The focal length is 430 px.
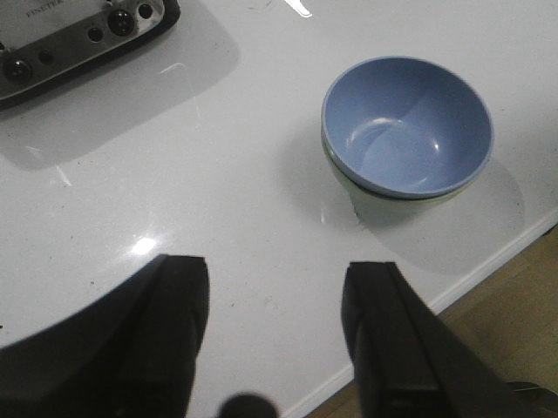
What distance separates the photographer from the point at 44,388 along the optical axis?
0.207ft

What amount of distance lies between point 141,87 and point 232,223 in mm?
208

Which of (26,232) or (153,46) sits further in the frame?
(153,46)

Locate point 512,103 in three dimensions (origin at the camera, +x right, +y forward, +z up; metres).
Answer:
(0.230, 0.428, 0.086)

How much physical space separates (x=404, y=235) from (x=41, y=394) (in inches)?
13.17

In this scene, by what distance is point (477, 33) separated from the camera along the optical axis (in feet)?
1.573

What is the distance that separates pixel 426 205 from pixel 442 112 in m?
0.102

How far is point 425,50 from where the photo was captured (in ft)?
1.553

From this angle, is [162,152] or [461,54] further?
[461,54]

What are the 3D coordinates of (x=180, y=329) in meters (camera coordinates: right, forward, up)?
(-0.020, 0.088, -0.029)

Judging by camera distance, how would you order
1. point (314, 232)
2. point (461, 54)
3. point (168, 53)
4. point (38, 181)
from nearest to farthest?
1. point (314, 232)
2. point (38, 181)
3. point (461, 54)
4. point (168, 53)

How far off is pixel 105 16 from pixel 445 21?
37.7cm

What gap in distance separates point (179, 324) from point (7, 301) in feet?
1.150

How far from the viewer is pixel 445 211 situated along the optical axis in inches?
14.71

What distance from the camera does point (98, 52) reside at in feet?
1.545

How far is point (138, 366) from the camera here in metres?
0.079

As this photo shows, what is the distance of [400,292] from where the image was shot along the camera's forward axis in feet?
0.325

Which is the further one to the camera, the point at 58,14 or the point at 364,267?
the point at 58,14

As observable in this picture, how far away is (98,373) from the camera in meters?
0.073

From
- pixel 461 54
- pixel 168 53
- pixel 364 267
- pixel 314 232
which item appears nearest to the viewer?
pixel 364 267

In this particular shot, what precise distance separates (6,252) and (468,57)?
0.497 metres

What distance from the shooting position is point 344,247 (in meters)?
0.364

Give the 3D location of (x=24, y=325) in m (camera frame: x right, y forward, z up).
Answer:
(-0.208, 0.351, -0.111)
